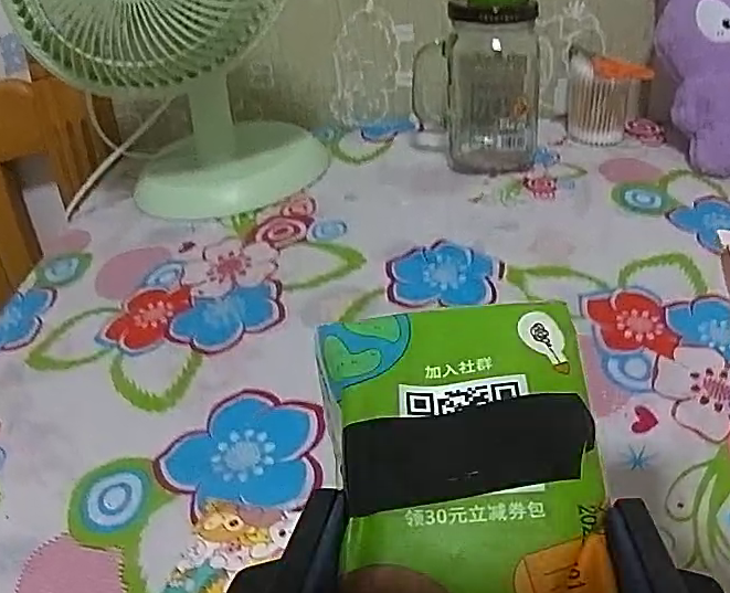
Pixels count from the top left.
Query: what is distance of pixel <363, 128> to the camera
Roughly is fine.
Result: 651mm
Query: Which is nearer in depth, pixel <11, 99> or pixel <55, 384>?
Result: pixel <55, 384>
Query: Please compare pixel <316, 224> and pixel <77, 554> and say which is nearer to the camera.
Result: pixel <77, 554>
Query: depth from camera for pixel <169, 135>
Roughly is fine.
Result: 673mm
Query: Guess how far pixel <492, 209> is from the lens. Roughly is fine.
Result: 493mm
